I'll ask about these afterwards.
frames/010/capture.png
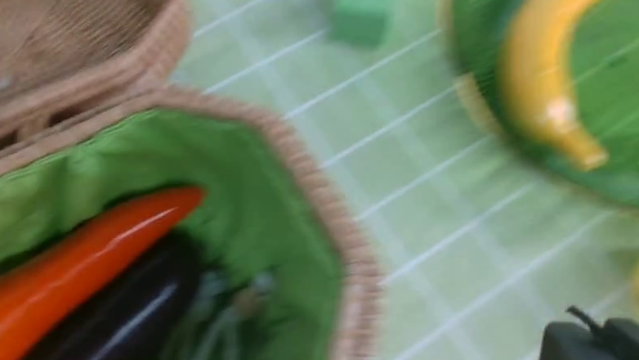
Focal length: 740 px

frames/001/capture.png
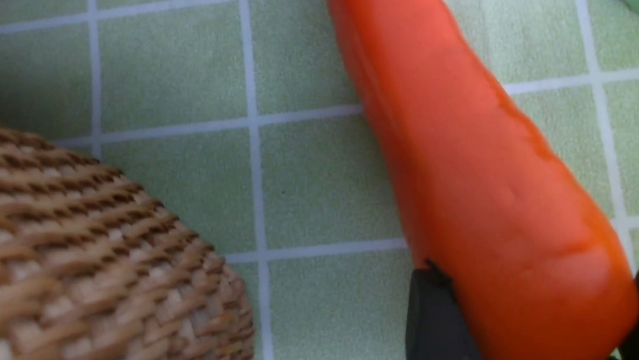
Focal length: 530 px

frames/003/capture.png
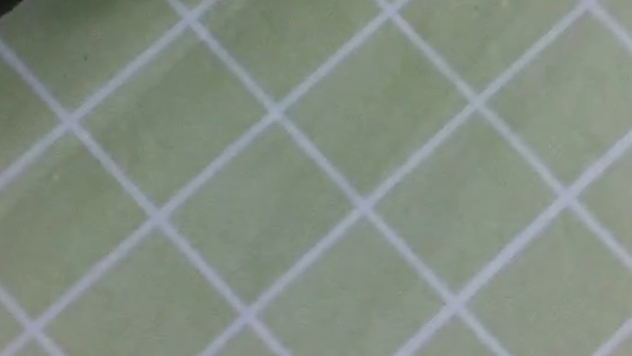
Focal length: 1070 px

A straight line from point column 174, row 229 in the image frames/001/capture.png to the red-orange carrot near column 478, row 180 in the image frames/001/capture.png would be 78 mm long.
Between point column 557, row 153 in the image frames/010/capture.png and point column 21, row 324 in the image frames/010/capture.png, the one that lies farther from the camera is point column 557, row 153 in the image frames/010/capture.png.
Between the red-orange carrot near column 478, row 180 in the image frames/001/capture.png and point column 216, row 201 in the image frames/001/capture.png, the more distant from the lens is point column 216, row 201 in the image frames/001/capture.png.
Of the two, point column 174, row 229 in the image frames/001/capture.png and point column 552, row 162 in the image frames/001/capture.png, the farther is point column 174, row 229 in the image frames/001/capture.png.
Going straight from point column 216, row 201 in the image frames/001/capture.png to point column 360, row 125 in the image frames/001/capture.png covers 46 mm.
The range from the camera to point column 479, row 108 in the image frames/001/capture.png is 103 mm.
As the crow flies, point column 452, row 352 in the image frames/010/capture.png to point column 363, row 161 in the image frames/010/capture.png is 126 mm.
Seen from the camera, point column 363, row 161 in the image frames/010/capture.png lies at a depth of 458 mm.
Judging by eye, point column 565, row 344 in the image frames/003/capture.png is 317 mm from the camera.
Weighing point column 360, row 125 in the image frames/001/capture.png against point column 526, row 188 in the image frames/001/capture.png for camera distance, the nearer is point column 526, row 188 in the image frames/001/capture.png.
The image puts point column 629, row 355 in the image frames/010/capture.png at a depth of 101 mm.
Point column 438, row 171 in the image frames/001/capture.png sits 103 mm from the camera.
